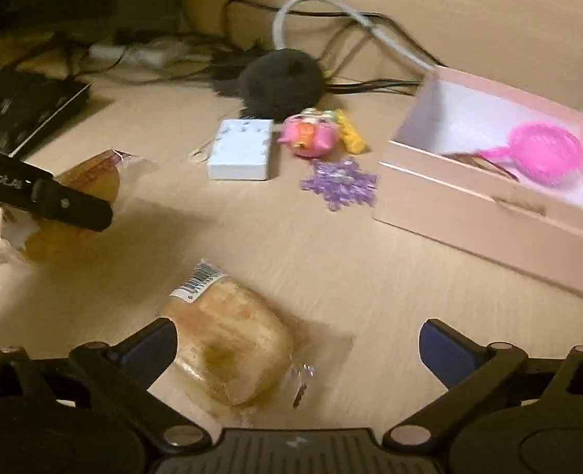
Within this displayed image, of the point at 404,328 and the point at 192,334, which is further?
the point at 404,328

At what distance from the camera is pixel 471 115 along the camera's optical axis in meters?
0.38

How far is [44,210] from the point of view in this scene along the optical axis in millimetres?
155

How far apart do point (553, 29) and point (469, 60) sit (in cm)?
11.3

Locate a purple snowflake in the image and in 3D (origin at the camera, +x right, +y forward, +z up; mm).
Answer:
(338, 185), at (38, 317, 42)

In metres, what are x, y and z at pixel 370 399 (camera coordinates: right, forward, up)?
(0.042, 0.193, -0.086)

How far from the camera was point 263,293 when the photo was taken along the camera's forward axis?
243mm

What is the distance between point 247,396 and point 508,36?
1.427ft

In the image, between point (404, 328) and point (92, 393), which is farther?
point (404, 328)

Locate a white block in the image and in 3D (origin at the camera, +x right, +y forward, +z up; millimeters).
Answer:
(239, 148), at (-44, 326, 75)

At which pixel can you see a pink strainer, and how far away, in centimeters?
(545, 151), 32.2 centimeters

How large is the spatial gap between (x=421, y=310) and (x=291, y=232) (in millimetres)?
106

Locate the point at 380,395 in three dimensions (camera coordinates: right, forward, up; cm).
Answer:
(4.8, 19.5, -8.5)

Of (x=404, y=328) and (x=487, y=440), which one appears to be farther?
(x=404, y=328)

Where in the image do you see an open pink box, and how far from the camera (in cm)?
(499,213), 23.5 cm

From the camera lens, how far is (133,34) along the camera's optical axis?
1.719ft

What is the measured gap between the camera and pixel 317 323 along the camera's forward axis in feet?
0.75

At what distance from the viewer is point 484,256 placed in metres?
0.26

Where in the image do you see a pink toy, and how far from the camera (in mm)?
(310, 133), 319 mm

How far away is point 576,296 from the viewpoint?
0.24 metres

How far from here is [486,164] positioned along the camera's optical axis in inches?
12.46

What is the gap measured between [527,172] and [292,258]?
24.9 cm
